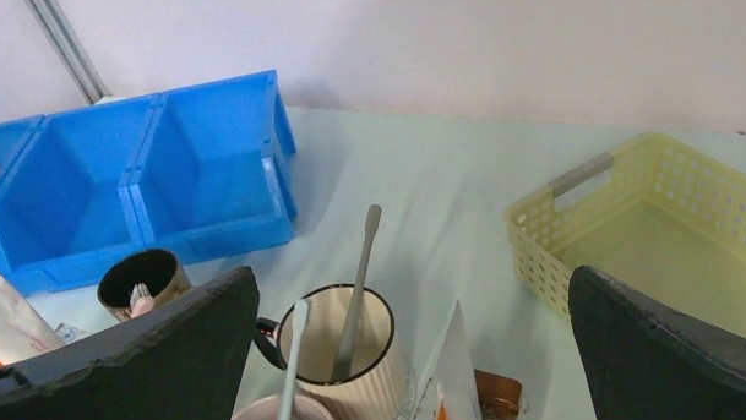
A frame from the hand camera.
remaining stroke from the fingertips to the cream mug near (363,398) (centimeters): 5.4
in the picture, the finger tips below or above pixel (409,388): above
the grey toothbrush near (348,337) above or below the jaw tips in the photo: below
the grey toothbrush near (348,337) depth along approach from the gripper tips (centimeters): 10.5
